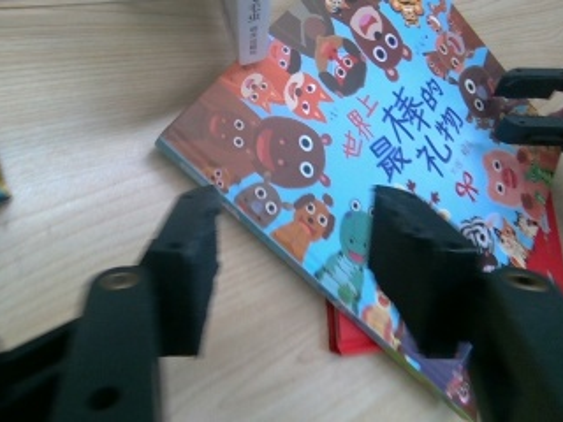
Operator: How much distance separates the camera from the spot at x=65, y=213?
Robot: 0.172 meters
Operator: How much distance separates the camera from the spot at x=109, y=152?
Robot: 0.187 meters
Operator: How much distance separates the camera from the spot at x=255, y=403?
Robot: 0.200 meters
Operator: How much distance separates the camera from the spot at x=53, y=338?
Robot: 0.064 meters
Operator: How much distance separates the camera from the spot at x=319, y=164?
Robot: 0.224 meters
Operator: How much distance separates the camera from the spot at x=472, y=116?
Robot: 0.306 meters
